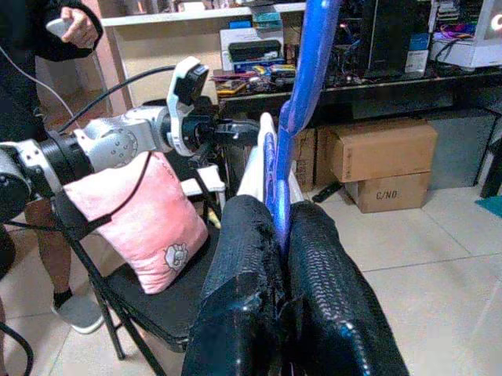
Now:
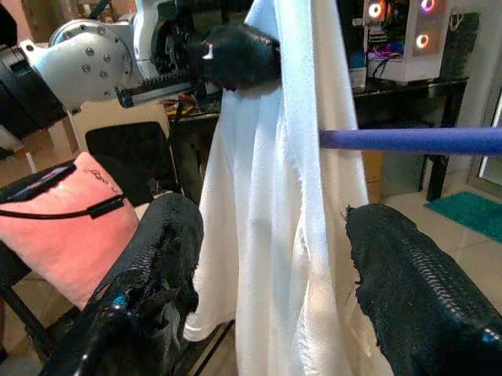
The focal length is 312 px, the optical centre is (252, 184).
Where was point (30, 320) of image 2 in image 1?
[92, 270]
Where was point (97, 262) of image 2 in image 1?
[148, 228]
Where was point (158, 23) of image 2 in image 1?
moved
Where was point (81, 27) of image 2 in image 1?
moved
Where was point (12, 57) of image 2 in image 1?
moved
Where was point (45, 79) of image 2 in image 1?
moved
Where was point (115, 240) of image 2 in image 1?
[164, 210]
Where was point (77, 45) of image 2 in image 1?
moved
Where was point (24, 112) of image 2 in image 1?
moved
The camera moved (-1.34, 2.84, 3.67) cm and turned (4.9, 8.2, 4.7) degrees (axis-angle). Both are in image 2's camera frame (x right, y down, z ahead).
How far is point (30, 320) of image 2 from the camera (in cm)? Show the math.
In image 1: (92, 270)
Lens distortion: small
Corrected for the turn = (92, 270) rotated by (-4.9, -8.2, -4.7) degrees = (34, 325)
Disparity in y = 325 - 320 = 5 px, too small to triangulate
Depth ~ 68.2 cm
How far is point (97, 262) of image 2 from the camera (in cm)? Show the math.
In image 1: (148, 228)
Lens distortion: small
Corrected for the turn = (148, 228) rotated by (-4.9, -8.2, -4.7) degrees = (99, 270)
Disparity in y = 270 - 262 = 8 px, too small to triangulate
Depth ~ 70.3 cm
